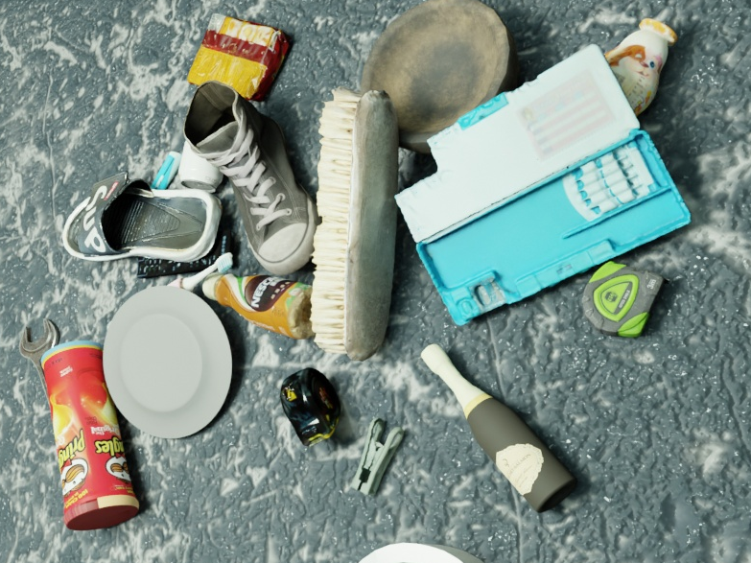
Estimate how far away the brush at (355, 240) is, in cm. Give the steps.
Edge pixels: (365, 91), (349, 358)
Real size across the view ≈ 26.7 cm
Apparent size = √((365 - 349)² + (358 - 91)²) = 267 px
Focal length ≈ 880 px
Distance = focal length × real size / apparent size = 880 × 26.7 / 267 = 88.0 cm
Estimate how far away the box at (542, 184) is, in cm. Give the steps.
Edge pixels: (417, 253), (647, 132)
Real size across the view ≈ 23.9 cm
Apparent size = √((647 - 417)² + (253 - 132)²) = 260 px
Distance = focal length × real size / apparent size = 880 × 23.9 / 260 = 80.9 cm
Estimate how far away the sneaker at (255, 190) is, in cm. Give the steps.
Edge pixels: (201, 84), (307, 262)
Real size across the view ≈ 23.2 cm
Apparent size = √((307 - 201)² + (262 - 84)²) = 207 px
Distance = focal length × real size / apparent size = 880 × 23.2 / 207 = 98.6 cm
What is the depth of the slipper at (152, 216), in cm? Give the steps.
Edge pixels: (66, 219), (220, 220)
Real size across the view ≈ 19.4 cm
Apparent size = √((220 - 66)² + (220 - 219)²) = 154 px
Distance = focal length × real size / apparent size = 880 × 19.4 / 154 = 110.9 cm
